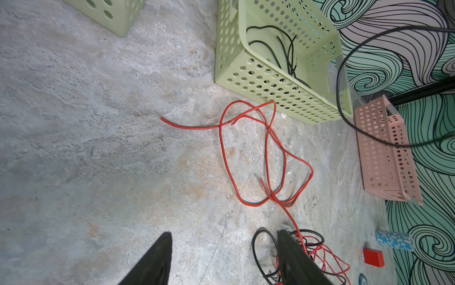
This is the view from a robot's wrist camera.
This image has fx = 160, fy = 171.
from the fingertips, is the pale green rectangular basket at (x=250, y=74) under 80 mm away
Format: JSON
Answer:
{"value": false}
